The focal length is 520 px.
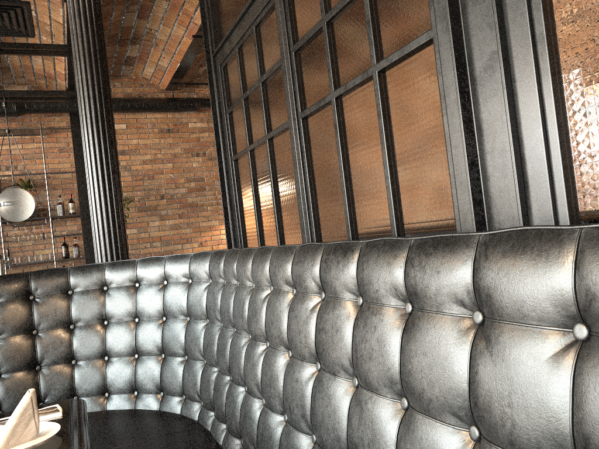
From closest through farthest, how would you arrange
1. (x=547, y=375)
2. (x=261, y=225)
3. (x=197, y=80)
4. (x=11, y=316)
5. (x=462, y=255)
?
(x=547, y=375) < (x=462, y=255) < (x=11, y=316) < (x=261, y=225) < (x=197, y=80)

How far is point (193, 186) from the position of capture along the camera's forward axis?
7.46 metres

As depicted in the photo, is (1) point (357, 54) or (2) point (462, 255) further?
(1) point (357, 54)

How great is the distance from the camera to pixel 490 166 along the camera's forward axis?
1.35 m

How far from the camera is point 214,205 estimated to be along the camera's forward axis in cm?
758

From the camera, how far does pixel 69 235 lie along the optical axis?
7.13 meters

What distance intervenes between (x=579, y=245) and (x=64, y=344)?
251 centimetres

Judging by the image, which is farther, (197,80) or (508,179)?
(197,80)

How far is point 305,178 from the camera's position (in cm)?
236

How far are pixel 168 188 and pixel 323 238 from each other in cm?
542

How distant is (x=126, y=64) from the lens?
6777mm

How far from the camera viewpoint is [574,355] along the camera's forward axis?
0.64 m

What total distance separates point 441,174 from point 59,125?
6868 millimetres

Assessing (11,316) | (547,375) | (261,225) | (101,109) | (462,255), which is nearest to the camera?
(547,375)

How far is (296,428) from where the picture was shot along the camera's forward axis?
1.34 m

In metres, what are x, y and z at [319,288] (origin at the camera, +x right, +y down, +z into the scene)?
(0.05, 0.16, 1.32)

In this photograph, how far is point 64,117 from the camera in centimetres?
719

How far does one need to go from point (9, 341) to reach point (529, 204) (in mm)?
2411

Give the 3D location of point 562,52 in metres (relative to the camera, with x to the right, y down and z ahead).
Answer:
(0.57, -0.38, 1.13)

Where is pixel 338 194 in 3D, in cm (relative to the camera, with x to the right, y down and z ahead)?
(16, -12, 213)

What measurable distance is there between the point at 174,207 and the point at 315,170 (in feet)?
17.6

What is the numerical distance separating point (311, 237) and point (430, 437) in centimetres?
154

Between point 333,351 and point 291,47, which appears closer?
point 333,351
